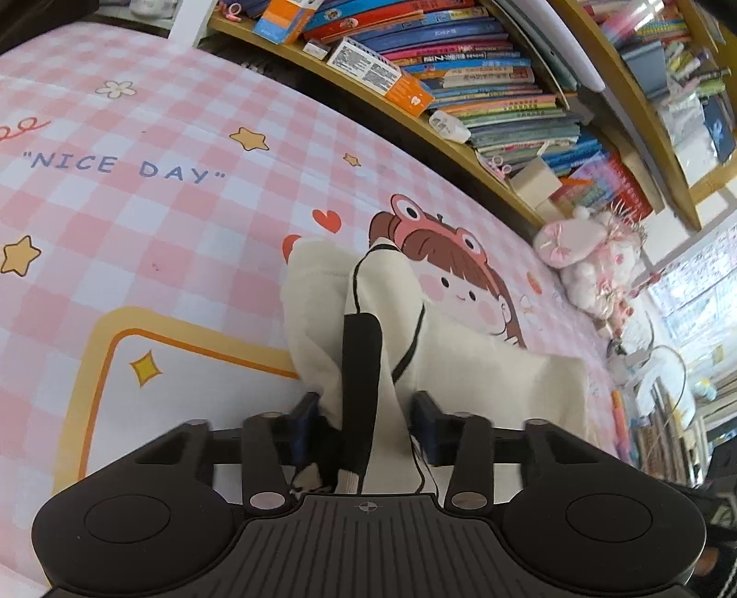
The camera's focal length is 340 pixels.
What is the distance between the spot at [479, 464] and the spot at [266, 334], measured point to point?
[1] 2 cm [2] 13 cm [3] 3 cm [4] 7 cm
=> [2] 13 cm
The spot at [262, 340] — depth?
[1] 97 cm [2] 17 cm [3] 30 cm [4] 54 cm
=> [2] 17 cm
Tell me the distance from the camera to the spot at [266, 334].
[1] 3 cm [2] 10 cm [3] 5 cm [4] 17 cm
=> [4] 17 cm
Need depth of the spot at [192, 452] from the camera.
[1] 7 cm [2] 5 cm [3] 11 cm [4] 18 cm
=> [1] 7 cm
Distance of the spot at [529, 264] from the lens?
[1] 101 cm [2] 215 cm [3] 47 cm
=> [3] 47 cm
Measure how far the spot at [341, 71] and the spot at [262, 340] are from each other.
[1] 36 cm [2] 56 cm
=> [1] 36 cm
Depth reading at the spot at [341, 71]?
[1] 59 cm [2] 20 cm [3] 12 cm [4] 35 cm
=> [4] 35 cm
